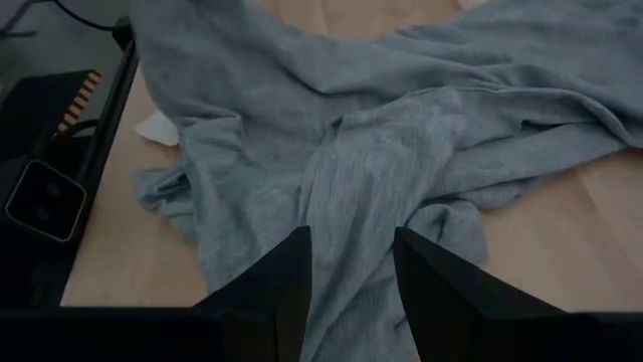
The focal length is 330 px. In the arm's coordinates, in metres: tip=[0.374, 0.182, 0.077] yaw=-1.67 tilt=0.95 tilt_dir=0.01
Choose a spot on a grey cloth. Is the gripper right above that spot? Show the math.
Grey cloth: pixel (354, 137)
Going straight down, the gripper lands at: (363, 299)
Gap right in the picture ~ 0.001 m
Gap up in the picture ~ 0.104 m
Picture right, in the arm's axes = (cos(yaw), sin(yaw)) = (cos(-1.67), sin(-1.67)) = (-0.099, -0.995)
Picture up, in the arm's axes = (-sin(yaw), cos(yaw)) = (0.995, -0.099)
Move = gap right * picture right + gap up * picture up = 0.001 * (-0.099, -0.995) + 0.104 * (0.995, -0.099) = (0.103, -0.011) m
Goal = tip + move = (0.374, 0.182) + (0.103, -0.011) = (0.477, 0.171) m
Length of the move = sqrt(0.103**2 + (-0.011)**2) = 0.104 m
Lined up (within 0.02 m)? 0.104 >= 0.02, so no
